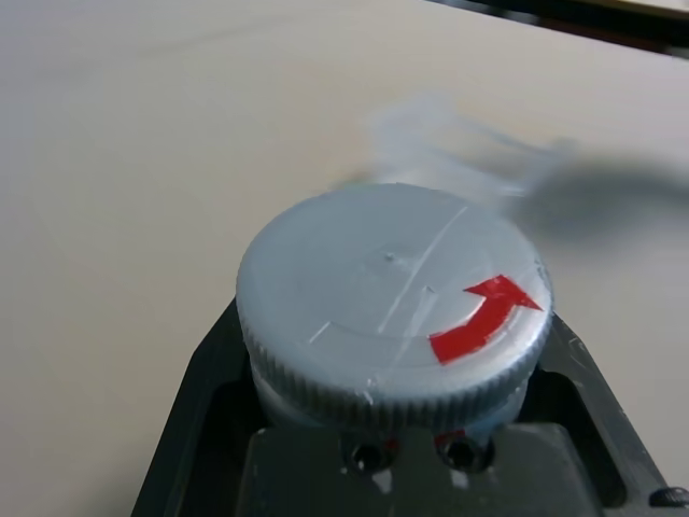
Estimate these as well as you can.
(1) To set a block down between the curved red arrow at (503, 295) and the cap at (395, 304) in the image, which side of the curved red arrow at (503, 295) should it go on, left or right?
A) right
B) left
Solution: B
(2) From the camera's view, is it untrue that the cap at (395, 304) is not to the left of the curved red arrow at (503, 295)?
A) no
B) yes
Solution: B
